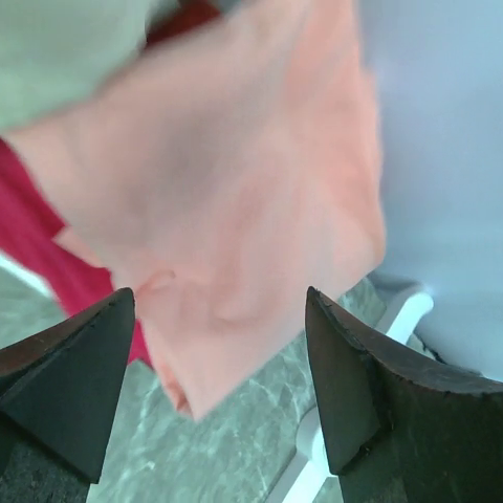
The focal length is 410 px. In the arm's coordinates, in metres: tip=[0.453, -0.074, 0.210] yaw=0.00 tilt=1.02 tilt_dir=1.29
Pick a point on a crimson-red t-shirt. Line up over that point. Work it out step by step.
Crimson-red t-shirt: pixel (0, 205)
Spot straight below the gripper: (156, 293)
Gap right in the image: about -0.081 m
Gap up in the image: about 0.044 m
Image right, in the arm's axes = (cos(yaw), sin(yaw)) = (cos(0.00), sin(0.00)) = (1.000, 0.000)
Image up, in the arm's axes = (-sin(yaw), cos(yaw)) = (0.000, 1.000)
Move = gap right * image right + gap up * image up = -0.081 * (1.000, 0.000) + 0.044 * (0.000, 1.000) = (-0.081, 0.044) m
Target = tip + move = (0.453, -0.074) + (-0.081, 0.044) = (0.372, -0.030) m
Distance to move = sqrt((-0.081)^2 + 0.044^2) = 0.092 m
Lined up to begin with (within 0.02 m)? 0.092 >= 0.02, so no
